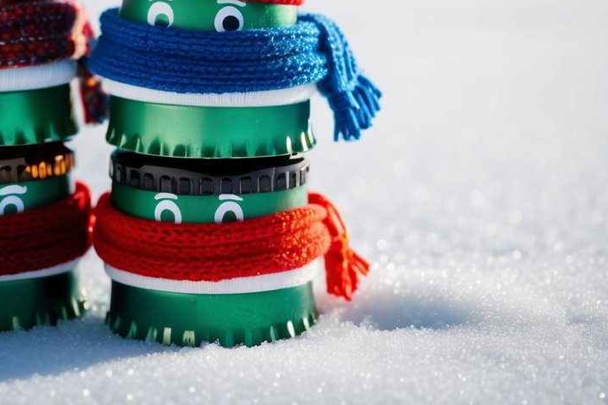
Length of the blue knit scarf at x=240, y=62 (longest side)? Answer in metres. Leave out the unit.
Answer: 0.079
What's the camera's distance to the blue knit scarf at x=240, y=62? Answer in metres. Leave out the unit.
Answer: 0.424
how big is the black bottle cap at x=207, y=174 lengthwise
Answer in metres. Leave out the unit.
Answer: 0.055
